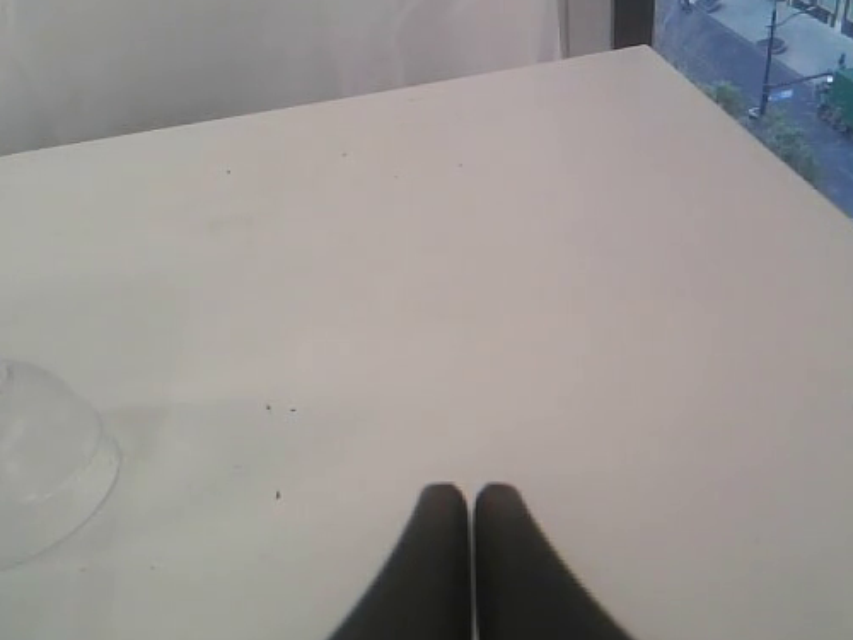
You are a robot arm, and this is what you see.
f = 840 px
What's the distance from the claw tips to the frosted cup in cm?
The frosted cup lies roughly 28.6 cm from the fingertips.
